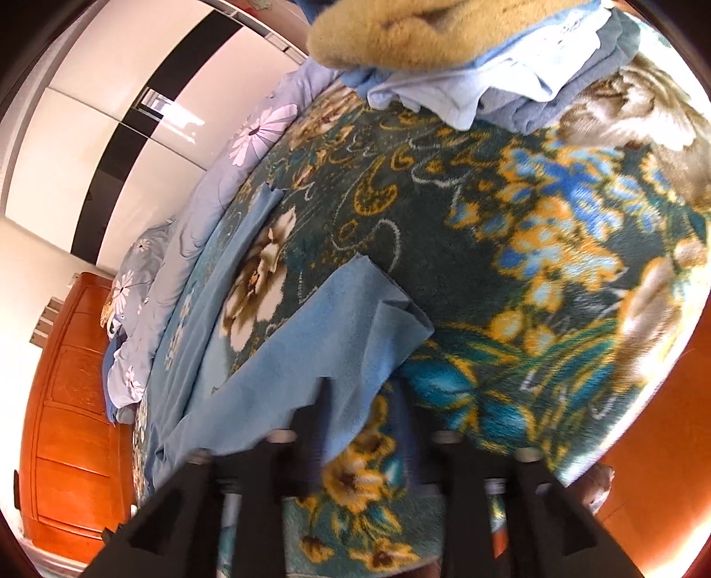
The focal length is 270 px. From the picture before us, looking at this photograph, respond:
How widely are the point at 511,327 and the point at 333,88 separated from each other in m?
0.577

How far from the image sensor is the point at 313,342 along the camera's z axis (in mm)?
165

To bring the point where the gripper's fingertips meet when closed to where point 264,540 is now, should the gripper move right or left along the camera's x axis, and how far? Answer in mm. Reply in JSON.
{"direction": "left", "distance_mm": 22}

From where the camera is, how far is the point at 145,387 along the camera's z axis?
740mm

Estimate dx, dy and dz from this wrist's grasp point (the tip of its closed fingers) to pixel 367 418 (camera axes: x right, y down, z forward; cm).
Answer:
(0.3, 2.0, 1.1)

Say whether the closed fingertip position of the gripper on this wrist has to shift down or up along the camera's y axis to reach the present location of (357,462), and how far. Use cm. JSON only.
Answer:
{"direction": "down", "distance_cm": 4.5}

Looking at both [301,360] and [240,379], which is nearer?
[301,360]

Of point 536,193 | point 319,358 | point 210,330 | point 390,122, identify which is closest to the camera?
point 536,193

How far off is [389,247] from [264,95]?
193.1 centimetres

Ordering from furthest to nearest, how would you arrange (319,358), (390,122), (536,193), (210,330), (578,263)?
(210,330) → (390,122) → (319,358) → (536,193) → (578,263)

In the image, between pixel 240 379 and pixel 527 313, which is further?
pixel 240 379

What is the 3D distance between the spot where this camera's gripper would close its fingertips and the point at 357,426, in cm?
2.1

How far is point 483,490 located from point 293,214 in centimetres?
28.9

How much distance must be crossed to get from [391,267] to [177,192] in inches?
78.87

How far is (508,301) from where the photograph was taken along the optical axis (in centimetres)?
11.0

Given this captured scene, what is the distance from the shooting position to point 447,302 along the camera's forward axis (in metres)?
0.130

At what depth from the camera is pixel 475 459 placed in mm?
66

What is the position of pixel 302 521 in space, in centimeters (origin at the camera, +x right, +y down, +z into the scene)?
(-3.9, 14.2, 14.4)

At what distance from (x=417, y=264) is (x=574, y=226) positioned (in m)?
0.088

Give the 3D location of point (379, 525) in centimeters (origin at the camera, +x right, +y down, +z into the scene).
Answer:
(1.0, 11.3, 11.4)

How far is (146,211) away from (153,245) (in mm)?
509

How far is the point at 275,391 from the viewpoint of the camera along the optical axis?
0.565 ft

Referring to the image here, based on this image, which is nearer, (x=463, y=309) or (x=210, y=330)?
(x=463, y=309)

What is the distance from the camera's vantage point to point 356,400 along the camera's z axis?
0.438 feet

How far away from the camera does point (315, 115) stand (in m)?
0.402

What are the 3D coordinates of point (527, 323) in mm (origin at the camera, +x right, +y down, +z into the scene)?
(72, 4, 102)

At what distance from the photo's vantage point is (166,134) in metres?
1.150
